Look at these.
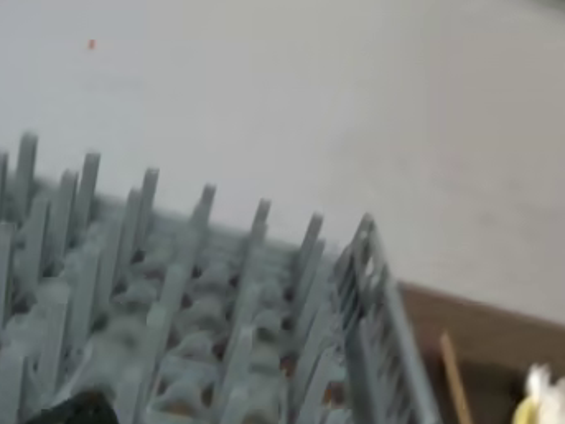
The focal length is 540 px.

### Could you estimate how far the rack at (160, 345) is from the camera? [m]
0.405 m.

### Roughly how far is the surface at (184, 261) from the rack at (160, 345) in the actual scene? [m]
0.133 m.

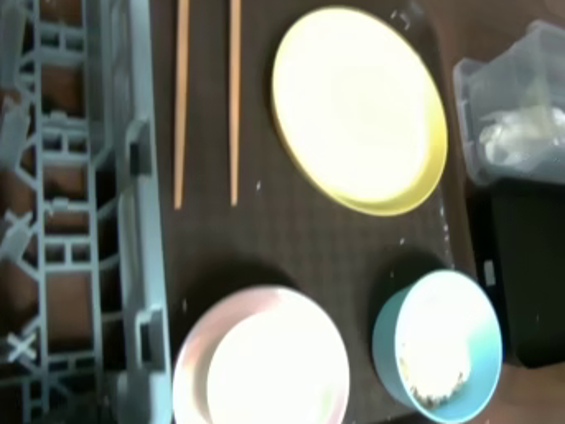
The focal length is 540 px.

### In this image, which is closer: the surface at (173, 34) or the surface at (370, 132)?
The surface at (173, 34).

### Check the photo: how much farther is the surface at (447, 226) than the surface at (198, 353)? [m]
0.165 m.

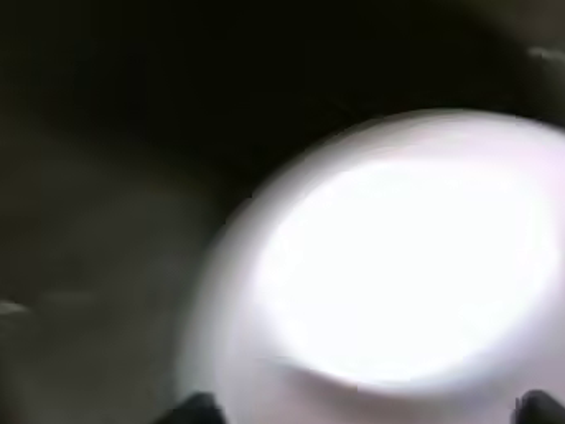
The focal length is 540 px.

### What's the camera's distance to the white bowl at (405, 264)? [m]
0.157 m.

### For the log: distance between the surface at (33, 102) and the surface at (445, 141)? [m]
0.114 m.

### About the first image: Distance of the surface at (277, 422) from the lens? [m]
0.371 m.

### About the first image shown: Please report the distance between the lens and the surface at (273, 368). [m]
0.421 m.

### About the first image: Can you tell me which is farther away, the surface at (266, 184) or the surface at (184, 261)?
The surface at (266, 184).

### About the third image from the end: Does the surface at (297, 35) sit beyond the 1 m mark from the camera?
No.

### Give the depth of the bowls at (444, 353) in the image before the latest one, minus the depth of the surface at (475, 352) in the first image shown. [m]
-0.113 m.

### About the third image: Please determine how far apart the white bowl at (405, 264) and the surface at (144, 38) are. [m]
0.096 m.

